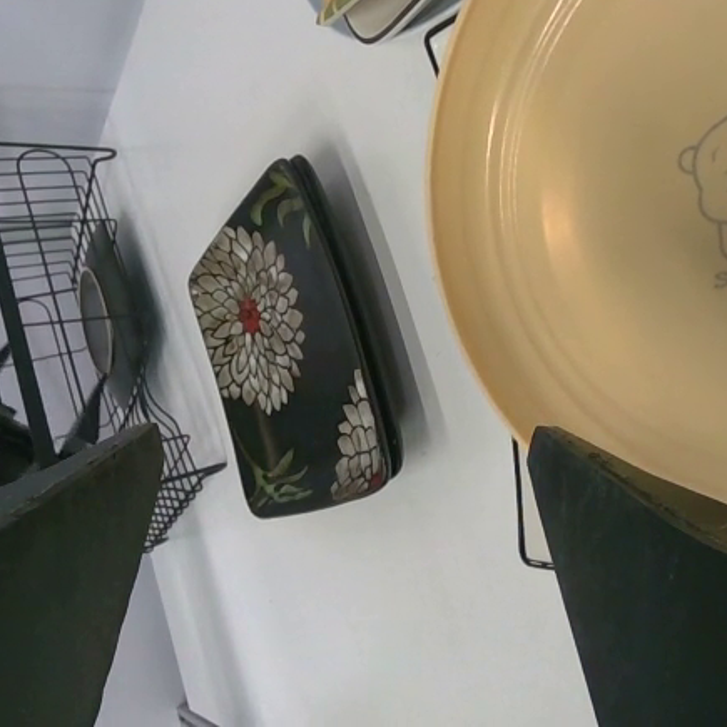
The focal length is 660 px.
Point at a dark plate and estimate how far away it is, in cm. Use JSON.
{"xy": [316, 442], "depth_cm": 41.1}
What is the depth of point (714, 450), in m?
0.19
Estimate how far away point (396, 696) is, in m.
0.42
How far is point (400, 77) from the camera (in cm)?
32.1
